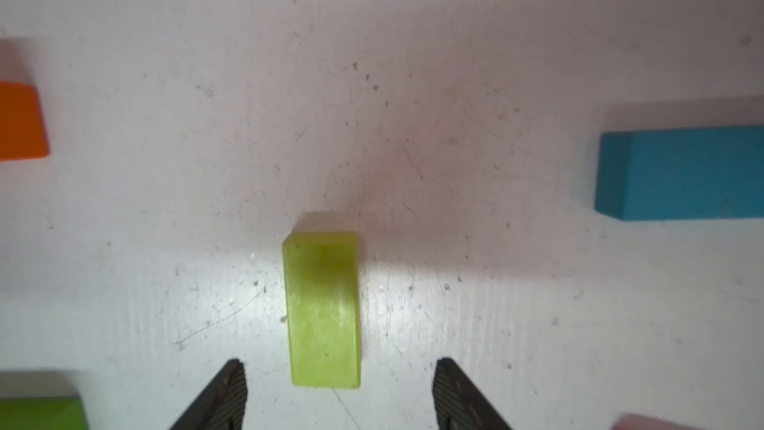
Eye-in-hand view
> Does the ray from the fingers go within 4 cm of the green block at 319,254? Answer in JSON.
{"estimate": true}
> Does the ray from the fingers go within 5 cm of the blue block at 643,171? Answer in JSON.
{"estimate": false}
> Along the line the hand is pointing, how far ahead of the fingertips does the green block at 319,254 lie (cm)? Answer in JSON.
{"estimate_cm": 4.0}
> After a 1.7 cm push forward along its pointing axis, is the end effector still shy of the blue block at 643,171? Answer in JSON.
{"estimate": true}
